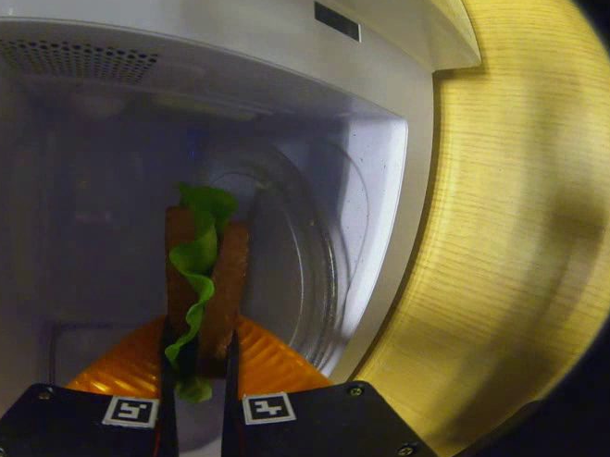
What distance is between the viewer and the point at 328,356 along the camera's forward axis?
165 millimetres

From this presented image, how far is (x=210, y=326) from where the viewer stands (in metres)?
0.098

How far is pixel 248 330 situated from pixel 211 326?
0.066 ft

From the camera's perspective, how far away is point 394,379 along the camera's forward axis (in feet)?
0.603

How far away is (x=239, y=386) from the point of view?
0.260 ft

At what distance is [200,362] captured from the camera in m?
0.095

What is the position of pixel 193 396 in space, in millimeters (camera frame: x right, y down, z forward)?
(-36, 78, 95)

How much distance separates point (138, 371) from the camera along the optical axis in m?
0.076

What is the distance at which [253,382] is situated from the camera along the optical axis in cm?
8.2

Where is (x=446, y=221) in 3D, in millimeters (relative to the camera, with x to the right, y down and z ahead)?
(88, -2, 164)

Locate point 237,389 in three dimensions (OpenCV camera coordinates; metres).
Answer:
(-0.015, 0.057, 0.078)

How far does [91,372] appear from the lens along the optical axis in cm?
6.8

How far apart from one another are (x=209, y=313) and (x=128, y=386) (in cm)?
4.2

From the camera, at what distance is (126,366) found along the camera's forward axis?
76 mm

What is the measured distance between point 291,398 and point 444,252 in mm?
132
